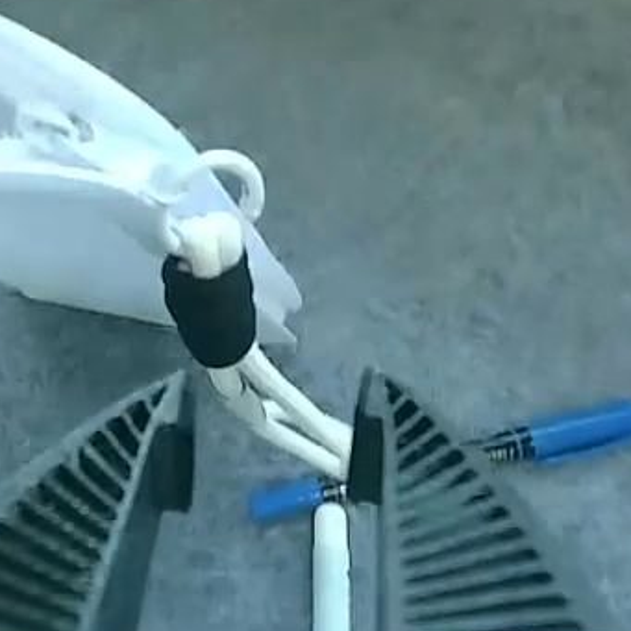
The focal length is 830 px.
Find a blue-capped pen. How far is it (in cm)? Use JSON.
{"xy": [593, 432], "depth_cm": 29.1}
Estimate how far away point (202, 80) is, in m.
0.431
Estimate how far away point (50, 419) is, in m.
0.320
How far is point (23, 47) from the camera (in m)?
0.170
